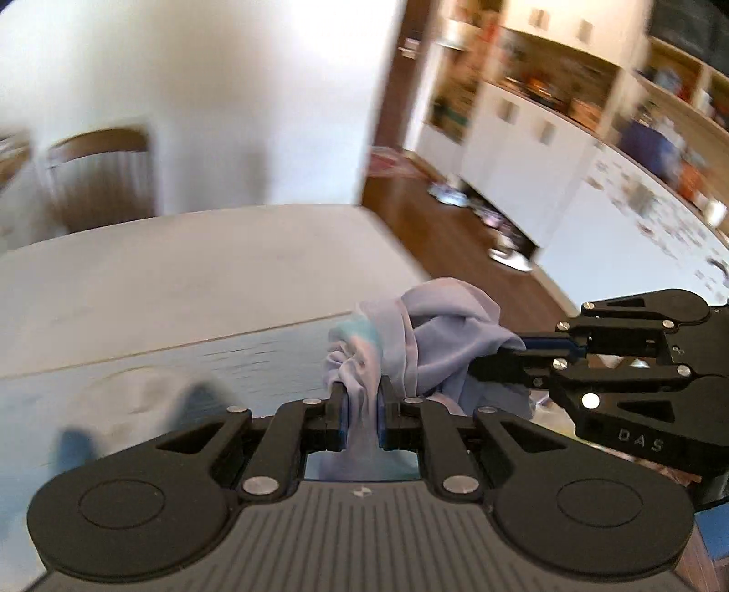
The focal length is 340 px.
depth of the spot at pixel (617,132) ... 1.32 meters
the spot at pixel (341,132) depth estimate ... 1.16 meters
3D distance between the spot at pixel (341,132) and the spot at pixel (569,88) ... 1.61 meters
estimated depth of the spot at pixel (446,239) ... 2.04 meters
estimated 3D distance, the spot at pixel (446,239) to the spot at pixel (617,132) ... 1.27 meters
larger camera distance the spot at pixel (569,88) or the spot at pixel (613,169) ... the spot at pixel (569,88)
